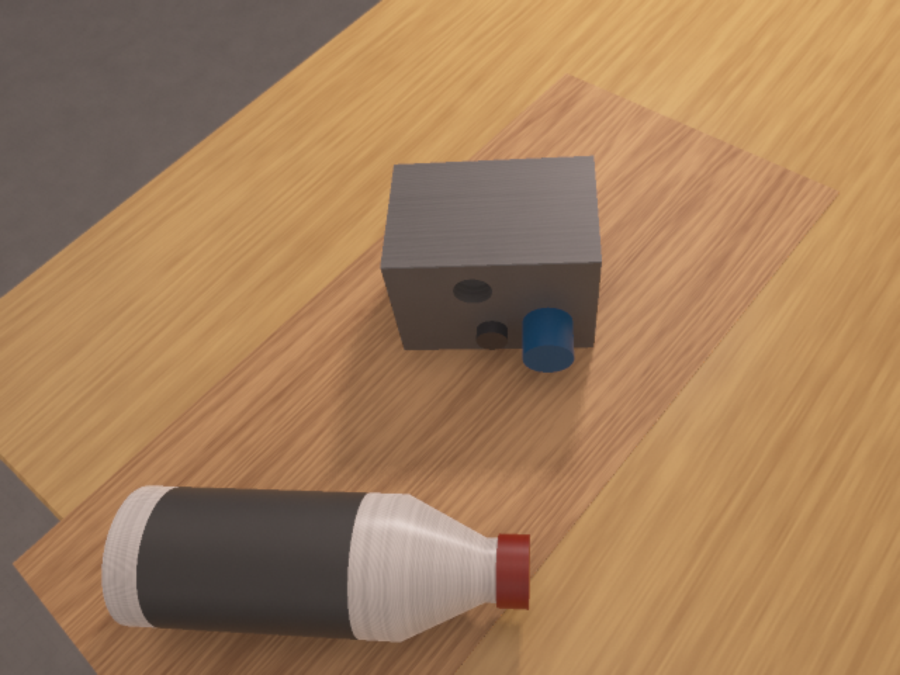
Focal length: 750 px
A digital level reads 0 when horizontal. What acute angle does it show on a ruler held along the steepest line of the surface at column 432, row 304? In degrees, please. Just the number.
90
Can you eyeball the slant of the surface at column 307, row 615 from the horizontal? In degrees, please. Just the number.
60
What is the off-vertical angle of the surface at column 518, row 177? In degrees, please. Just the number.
90
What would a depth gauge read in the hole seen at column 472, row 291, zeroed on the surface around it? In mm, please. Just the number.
11
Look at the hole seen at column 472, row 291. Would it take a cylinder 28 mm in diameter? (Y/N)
N
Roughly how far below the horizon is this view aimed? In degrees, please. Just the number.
56
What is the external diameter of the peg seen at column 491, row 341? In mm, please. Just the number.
16
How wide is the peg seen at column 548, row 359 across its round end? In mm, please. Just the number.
26
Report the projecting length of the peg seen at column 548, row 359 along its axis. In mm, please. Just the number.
23
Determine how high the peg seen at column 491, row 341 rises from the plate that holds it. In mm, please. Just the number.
7
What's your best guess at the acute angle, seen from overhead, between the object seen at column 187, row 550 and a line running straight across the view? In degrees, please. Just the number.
4
